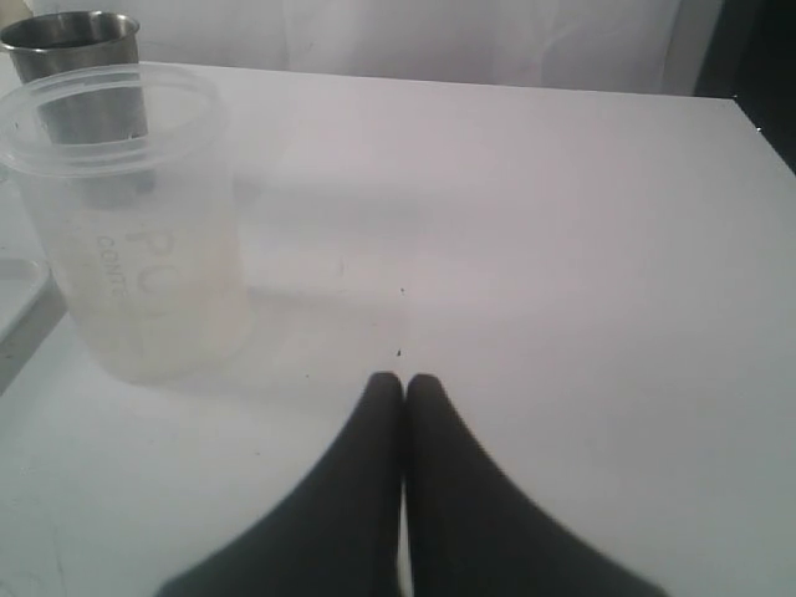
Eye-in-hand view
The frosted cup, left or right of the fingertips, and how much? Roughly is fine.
Left 11 centimeters.

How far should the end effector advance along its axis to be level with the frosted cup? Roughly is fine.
15 centimeters.

